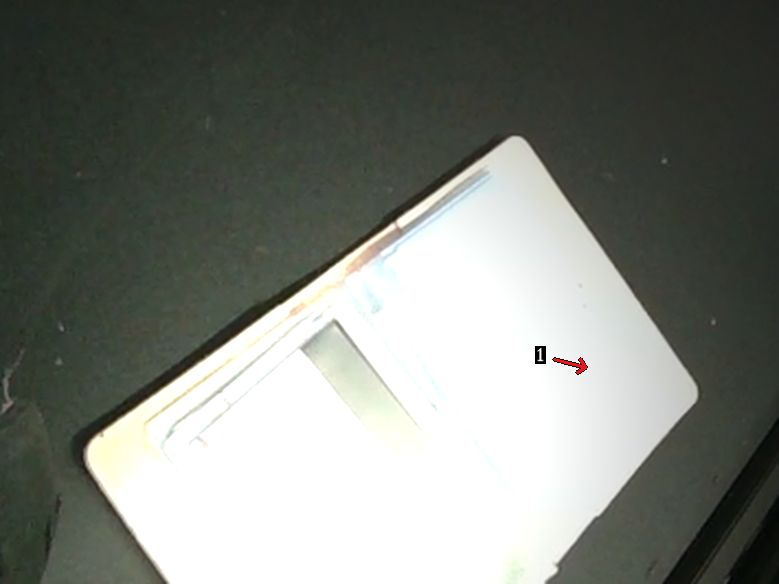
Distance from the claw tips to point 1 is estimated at 7 inches.
